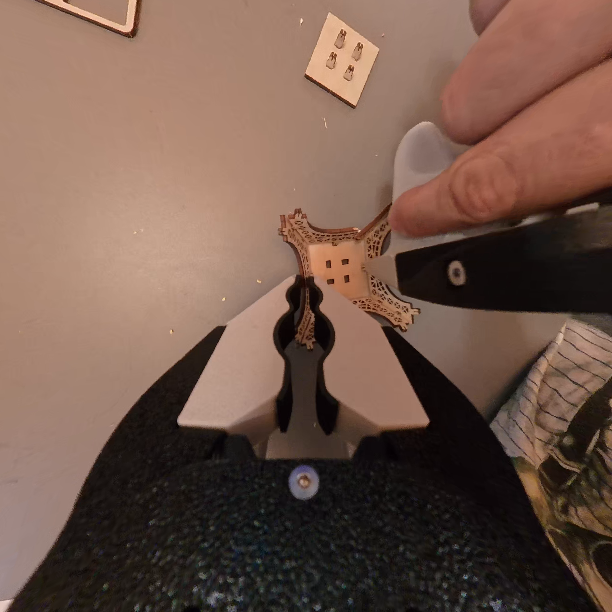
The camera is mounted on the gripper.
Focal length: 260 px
**Question:** Work out how far the desk seen at (132, 165) is from the camera's viewpoint. Report lengths in cm. Reply in plain English.
**Answer:** The camera's distance to the desk seen at (132, 165) comes out to 13.3 centimetres.

**Question:** How distant is the desk seen at (132, 165) from pixel (91, 462), in cm? Reply in plain English.
**Answer:** Going straight from pixel (91, 462) to the desk seen at (132, 165) covers 17.3 centimetres.

**Question:** From the camera's point of view, is pixel (347, 295) more than 10 centimetres away?
**Answer:** yes

**Question:** Given pixel (362, 463) and the frame offcut seen at (98, 19), return the one closer to the camera. Reply in plain English.
**Answer:** In the comparison between pixel (362, 463) and the frame offcut seen at (98, 19), the closer to the camera is pixel (362, 463).

**Question:** Find which of pixel (91, 462) and pixel (275, 490) lies farther from the camera. Reply in plain English.
**Answer:** Of pixel (91, 462) and pixel (275, 490), the more remote from the camera is pixel (91, 462).

**Question:** How much distance separates the camera from pixel (265, 135), in cm? Reply in plain English.
**Answer:** In camera coordinates, pixel (265, 135) has a depth of 14.2 centimetres.

